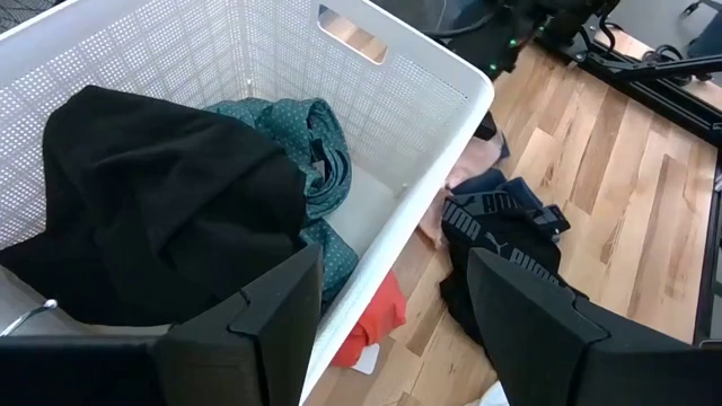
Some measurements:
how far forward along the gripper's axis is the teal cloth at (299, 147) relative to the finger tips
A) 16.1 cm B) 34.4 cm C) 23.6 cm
B
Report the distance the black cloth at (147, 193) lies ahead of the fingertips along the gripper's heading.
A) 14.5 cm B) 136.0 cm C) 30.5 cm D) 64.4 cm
A
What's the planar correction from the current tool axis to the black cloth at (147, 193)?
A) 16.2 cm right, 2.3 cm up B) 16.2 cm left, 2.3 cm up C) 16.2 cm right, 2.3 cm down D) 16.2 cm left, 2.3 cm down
D
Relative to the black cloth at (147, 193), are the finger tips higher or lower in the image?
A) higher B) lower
B
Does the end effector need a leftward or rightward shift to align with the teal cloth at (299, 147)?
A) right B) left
B
